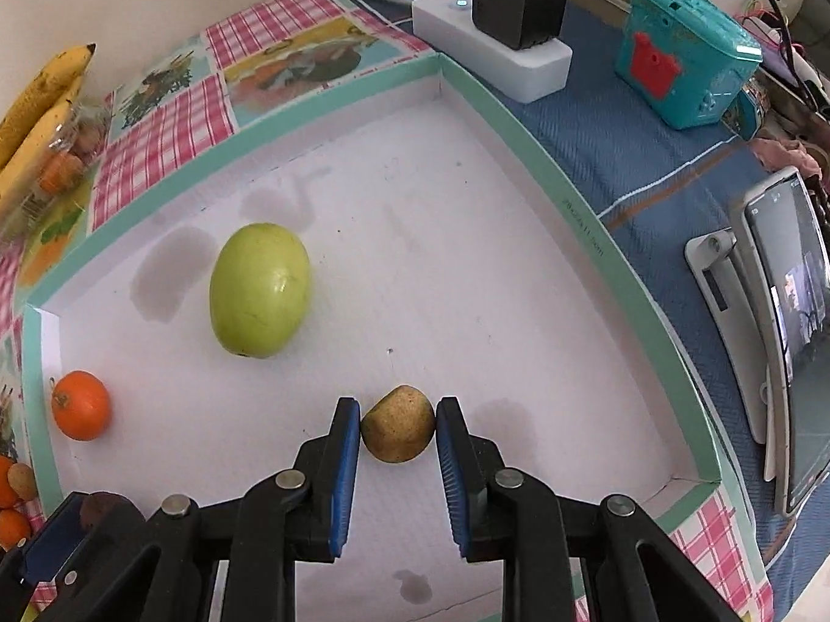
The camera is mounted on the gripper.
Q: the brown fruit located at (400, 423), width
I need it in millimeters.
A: 26 millimeters.
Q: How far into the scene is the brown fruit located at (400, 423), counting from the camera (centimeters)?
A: 11.3 centimeters.
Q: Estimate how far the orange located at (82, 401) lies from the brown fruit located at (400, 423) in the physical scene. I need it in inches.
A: 5.9 inches.
